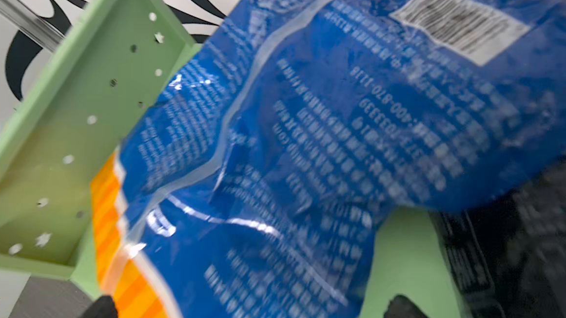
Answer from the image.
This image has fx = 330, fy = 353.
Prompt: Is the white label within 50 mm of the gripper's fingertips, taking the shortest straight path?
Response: no

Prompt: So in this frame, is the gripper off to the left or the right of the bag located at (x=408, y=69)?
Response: left

